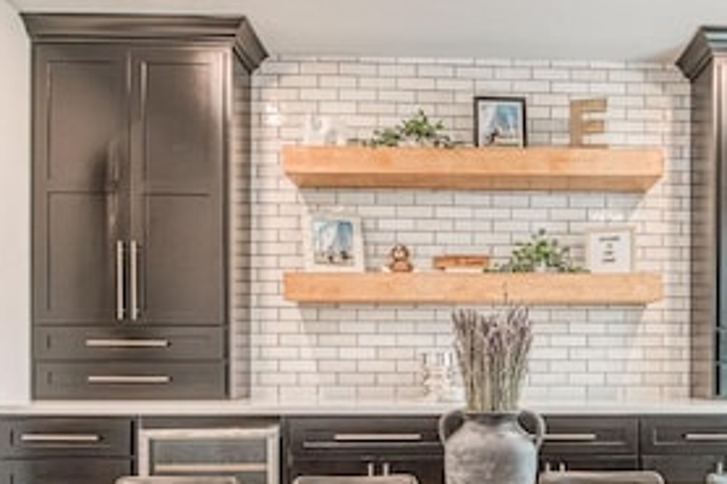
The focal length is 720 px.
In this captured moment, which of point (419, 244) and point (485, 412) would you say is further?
point (419, 244)

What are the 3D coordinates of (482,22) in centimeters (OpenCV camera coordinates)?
(57, -99, 350)

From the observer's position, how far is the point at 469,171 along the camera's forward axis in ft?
11.5

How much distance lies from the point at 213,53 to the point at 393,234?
1163 millimetres

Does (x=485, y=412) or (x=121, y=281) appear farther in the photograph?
(x=121, y=281)

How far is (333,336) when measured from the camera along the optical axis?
12.5 feet

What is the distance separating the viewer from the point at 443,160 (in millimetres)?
3525

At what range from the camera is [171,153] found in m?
3.67

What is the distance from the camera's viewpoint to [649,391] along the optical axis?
139 inches

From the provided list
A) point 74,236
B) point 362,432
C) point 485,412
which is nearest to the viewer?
point 485,412

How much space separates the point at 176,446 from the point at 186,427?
9cm

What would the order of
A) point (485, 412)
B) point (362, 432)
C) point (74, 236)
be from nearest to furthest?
point (485, 412), point (362, 432), point (74, 236)

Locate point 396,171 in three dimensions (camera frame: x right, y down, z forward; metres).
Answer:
(0.18, -0.31, 3.54)

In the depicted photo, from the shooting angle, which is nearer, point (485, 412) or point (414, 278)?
point (485, 412)

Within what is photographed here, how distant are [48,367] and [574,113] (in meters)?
2.78

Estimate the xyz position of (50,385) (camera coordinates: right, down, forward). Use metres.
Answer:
(-1.42, 0.70, 3.58)

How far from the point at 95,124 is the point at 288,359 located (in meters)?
1.40

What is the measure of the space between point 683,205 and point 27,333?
3.25 metres

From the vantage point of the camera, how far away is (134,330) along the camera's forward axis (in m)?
3.58

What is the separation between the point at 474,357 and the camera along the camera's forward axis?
1.38 metres

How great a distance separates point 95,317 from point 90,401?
15.3 inches

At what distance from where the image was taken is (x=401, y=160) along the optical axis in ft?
11.6

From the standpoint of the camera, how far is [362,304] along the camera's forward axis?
3790 mm
